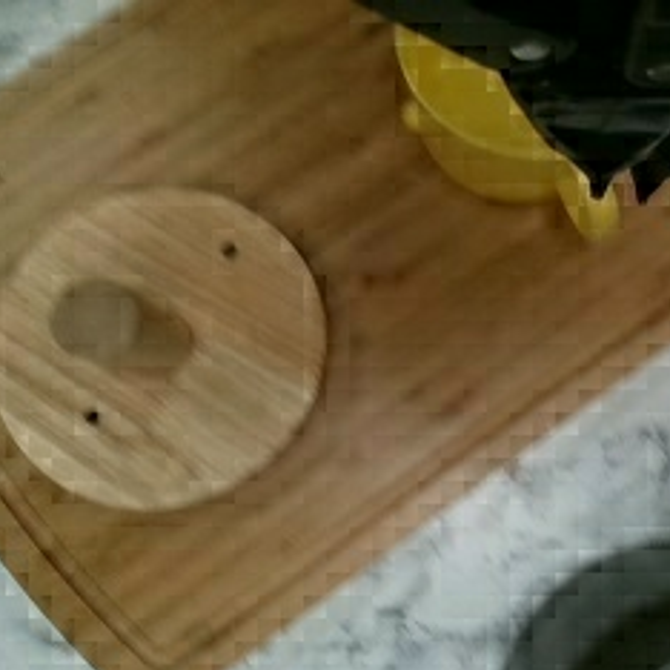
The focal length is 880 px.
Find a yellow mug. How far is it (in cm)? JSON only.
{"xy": [488, 150], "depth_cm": 34.6}
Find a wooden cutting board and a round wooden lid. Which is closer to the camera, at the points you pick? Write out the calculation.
Wooden cutting board: pixel (213, 95), depth ≈ 42.8 cm
Round wooden lid: pixel (158, 339), depth ≈ 34.3 cm
Comparison: 34.3 < 42.8
Closer: round wooden lid
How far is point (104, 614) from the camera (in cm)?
38.7
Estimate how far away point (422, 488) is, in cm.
40.1
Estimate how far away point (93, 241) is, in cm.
38.9
